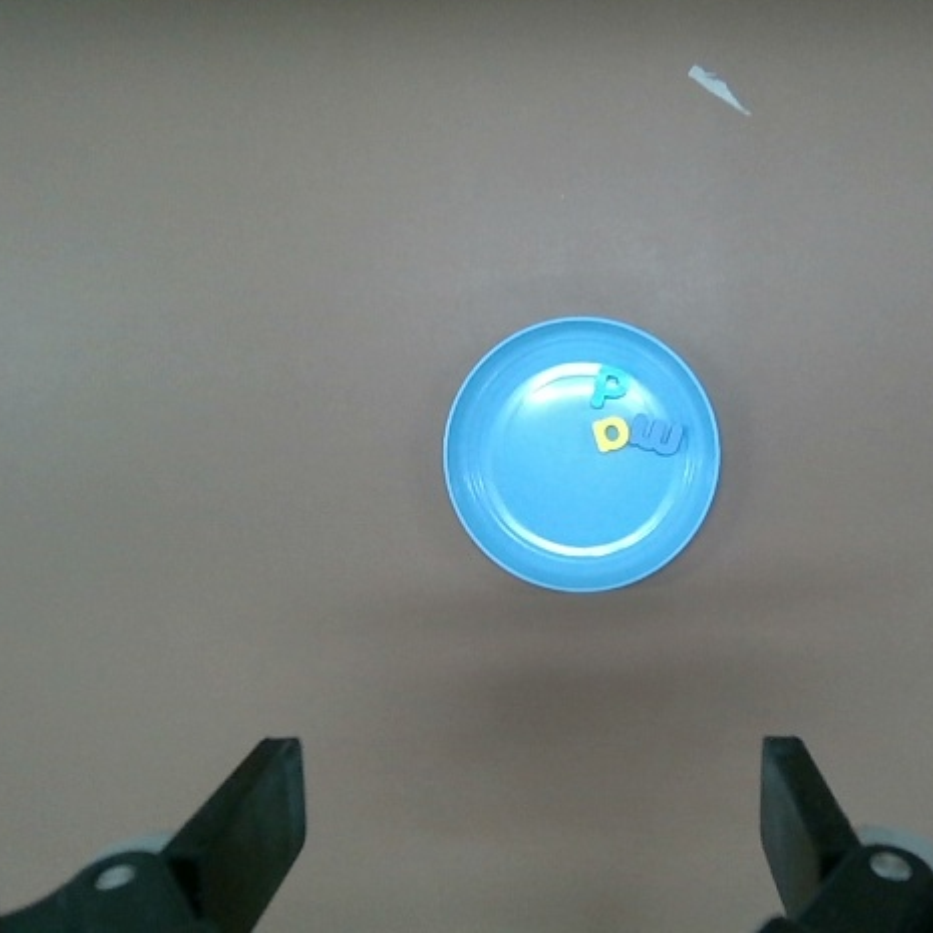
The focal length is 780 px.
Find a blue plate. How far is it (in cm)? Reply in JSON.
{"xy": [580, 440], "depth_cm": 57.3}
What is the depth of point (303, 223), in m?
0.58
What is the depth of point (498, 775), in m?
0.59
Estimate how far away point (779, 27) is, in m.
0.56
